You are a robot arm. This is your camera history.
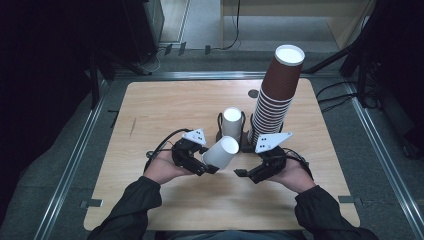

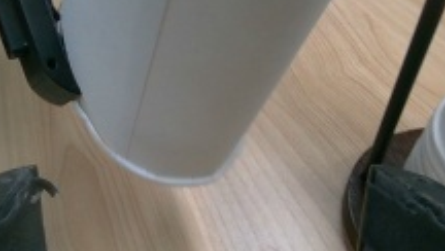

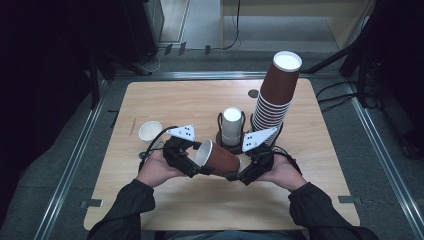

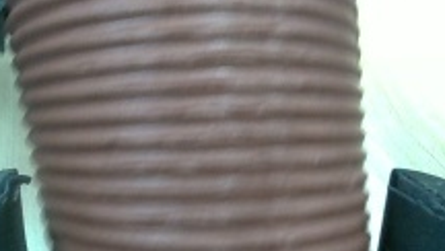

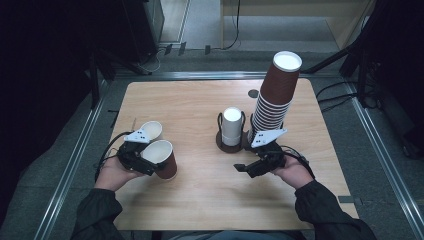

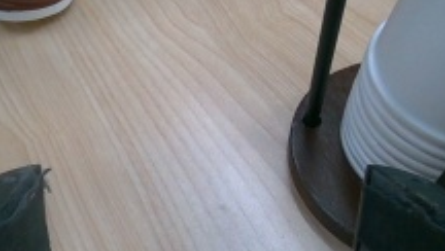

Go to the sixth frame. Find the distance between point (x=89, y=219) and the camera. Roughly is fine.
Roughly 8 inches
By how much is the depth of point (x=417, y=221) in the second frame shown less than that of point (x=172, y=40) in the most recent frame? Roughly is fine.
7 inches
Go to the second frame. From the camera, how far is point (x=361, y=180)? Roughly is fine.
Roughly 9 inches
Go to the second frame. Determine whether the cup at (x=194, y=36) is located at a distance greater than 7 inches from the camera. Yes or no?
No
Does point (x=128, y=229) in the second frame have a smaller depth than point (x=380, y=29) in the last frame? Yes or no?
No
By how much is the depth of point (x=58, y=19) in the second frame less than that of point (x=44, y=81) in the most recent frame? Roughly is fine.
4 inches
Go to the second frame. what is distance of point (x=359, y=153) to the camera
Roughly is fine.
Roughly 10 inches
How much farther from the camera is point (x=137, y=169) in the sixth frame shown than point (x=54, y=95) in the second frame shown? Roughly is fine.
3 inches
